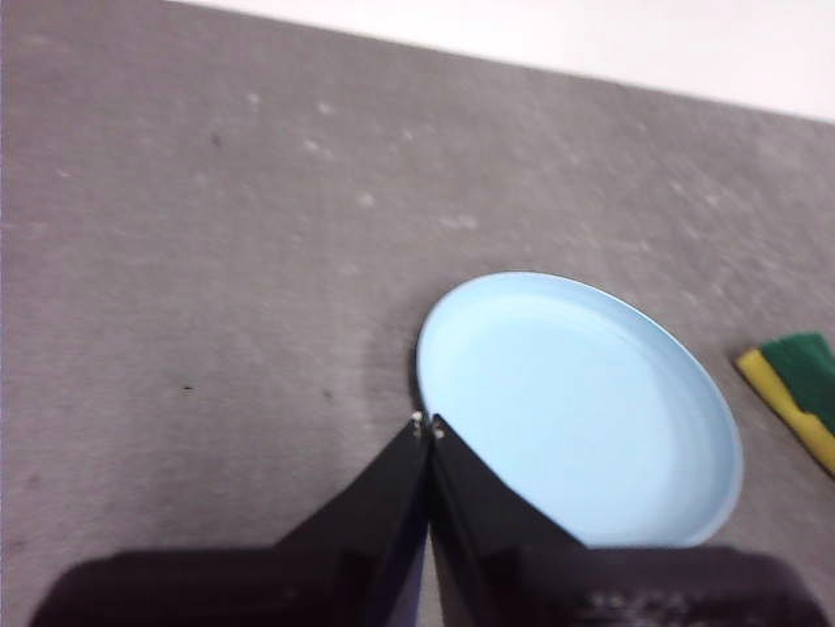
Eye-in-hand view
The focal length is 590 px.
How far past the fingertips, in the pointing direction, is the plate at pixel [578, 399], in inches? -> Roughly 8.9 in.
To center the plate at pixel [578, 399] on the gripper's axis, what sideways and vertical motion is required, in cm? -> 9.8 cm right, then 11.4 cm down.
